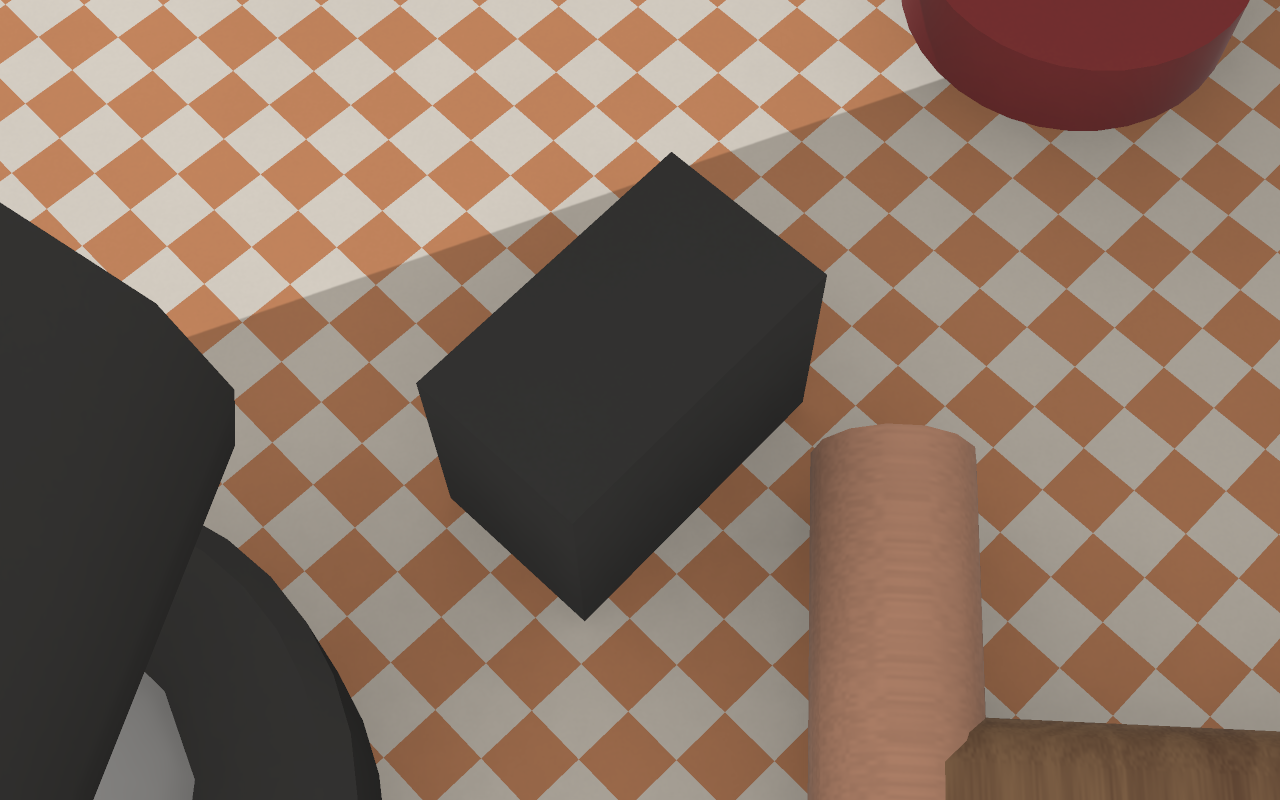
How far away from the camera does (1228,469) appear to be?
286 millimetres

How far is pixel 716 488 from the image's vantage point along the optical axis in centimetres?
28.5

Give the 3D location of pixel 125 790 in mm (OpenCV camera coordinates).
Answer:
(-61, 47, 201)

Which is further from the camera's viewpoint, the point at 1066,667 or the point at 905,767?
the point at 1066,667

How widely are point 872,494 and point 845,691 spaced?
0.031 m

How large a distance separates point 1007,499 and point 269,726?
0.128 m

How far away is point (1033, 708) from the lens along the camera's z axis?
0.883 ft

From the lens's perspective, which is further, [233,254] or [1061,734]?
[233,254]

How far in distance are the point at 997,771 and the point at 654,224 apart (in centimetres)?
9.5

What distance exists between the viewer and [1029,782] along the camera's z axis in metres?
0.239

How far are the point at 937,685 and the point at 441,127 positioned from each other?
0.143 m

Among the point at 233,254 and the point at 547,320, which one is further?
the point at 233,254

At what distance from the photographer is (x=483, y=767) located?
0.266m

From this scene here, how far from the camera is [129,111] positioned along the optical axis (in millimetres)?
318

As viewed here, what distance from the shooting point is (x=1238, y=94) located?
0.318 meters

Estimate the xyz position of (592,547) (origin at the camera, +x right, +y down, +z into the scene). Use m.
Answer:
(-0.007, 0.022, 0.250)

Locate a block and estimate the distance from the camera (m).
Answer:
(625, 382), 0.243 m

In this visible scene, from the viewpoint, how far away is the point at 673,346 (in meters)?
0.246
